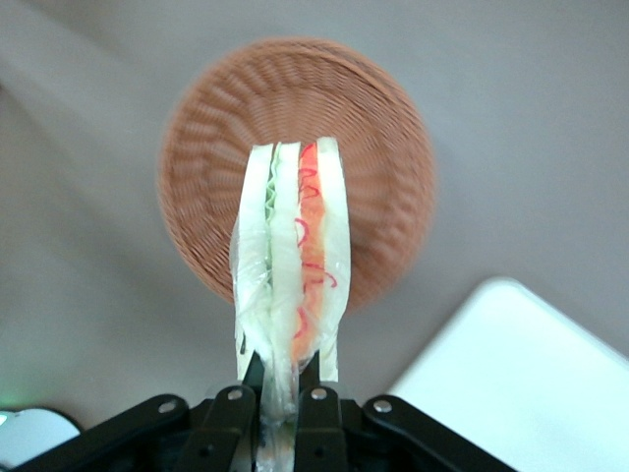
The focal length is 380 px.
Distance between the surface at (269, 28) and the surface at (212, 227) please
Round it. Tell me briefly. -> 23 cm or so.
Where in the image do you see a sandwich, and how far from the camera (in cm)? Write "N/A" for anything that's not in the picture. -> (293, 265), 15 cm
Along the viewing direction, how far away is the surface at (218, 272)? Round it. Tell me briefly. -> 44 cm, roughly.
